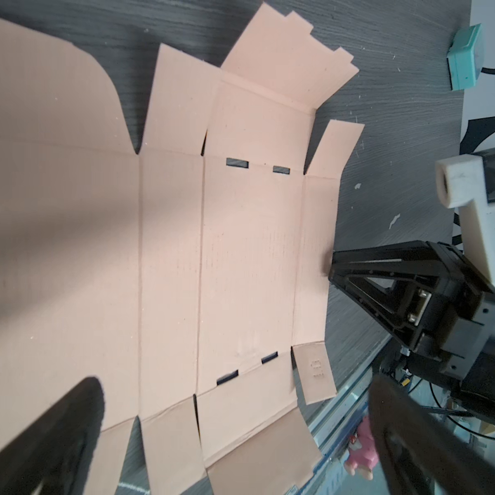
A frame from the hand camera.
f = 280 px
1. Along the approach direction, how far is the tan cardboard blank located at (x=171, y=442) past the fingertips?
4.2 cm.
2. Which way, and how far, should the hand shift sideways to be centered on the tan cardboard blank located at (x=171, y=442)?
3.8 cm to the left.
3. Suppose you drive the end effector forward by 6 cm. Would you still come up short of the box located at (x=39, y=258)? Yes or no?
No.
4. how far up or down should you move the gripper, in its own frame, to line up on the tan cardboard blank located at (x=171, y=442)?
10.1 cm down.
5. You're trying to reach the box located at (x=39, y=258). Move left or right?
Left.
